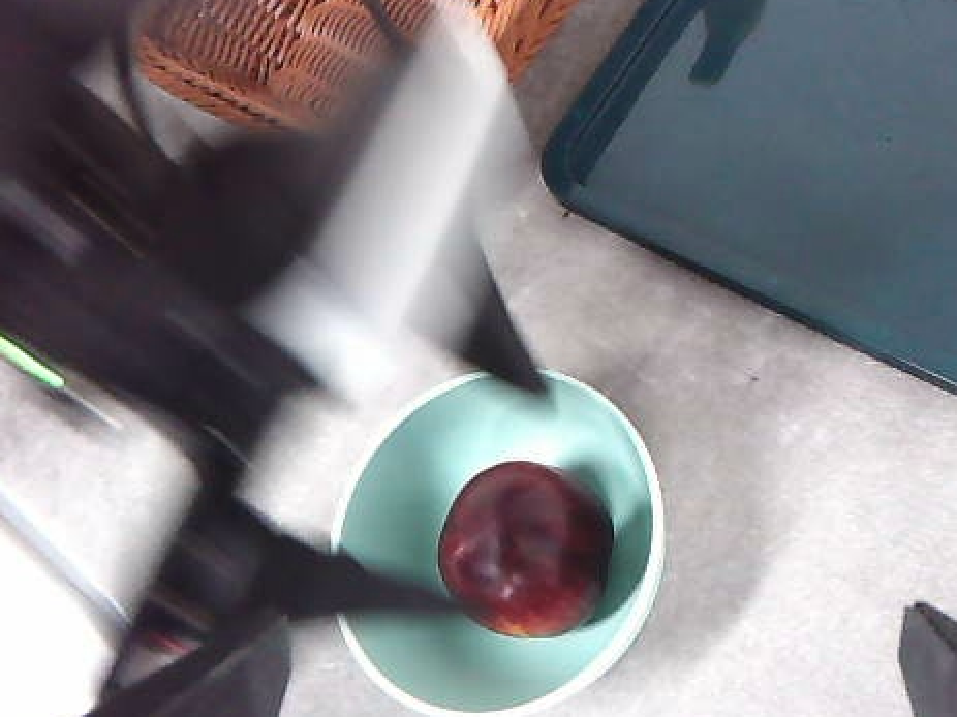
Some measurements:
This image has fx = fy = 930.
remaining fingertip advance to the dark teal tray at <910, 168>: 27.1 cm
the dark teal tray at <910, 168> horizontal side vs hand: Right
